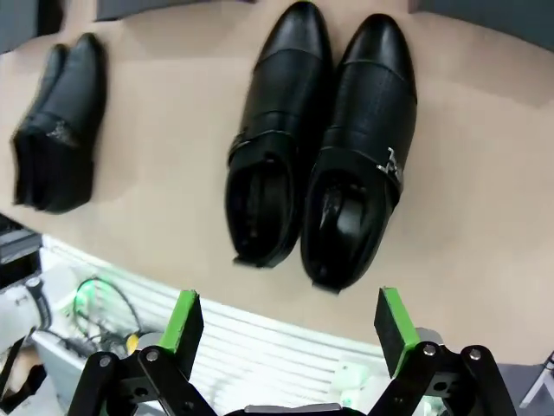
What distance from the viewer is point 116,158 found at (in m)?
0.410

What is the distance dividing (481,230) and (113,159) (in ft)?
1.604

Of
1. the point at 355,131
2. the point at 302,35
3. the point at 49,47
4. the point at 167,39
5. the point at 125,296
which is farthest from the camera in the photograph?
the point at 125,296

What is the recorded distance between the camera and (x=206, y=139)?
36.5cm

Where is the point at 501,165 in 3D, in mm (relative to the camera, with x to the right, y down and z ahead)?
(241, -53, 274)

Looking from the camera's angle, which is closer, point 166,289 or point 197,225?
point 197,225

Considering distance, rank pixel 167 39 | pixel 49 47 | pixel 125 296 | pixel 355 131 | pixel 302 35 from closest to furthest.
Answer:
1. pixel 355 131
2. pixel 302 35
3. pixel 167 39
4. pixel 49 47
5. pixel 125 296

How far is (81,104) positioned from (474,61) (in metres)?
0.499

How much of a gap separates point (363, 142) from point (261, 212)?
10.8 centimetres

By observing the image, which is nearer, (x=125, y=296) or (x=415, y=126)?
(x=415, y=126)

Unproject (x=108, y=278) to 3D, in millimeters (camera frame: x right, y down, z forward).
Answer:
(-391, 149, 642)

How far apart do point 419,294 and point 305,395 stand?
37.3 cm

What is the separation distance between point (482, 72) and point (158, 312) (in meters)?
0.696

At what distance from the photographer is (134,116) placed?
388 mm

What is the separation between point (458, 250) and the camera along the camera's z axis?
306 mm

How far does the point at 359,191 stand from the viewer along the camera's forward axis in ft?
0.789

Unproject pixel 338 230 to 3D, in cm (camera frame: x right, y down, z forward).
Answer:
(4.9, 1.3, 25.2)

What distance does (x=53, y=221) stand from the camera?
0.483m

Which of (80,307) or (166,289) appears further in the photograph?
(80,307)

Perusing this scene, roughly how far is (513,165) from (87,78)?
1.823 ft

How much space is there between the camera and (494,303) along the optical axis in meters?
0.302

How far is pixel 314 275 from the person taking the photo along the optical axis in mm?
255

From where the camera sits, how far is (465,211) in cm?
29.6
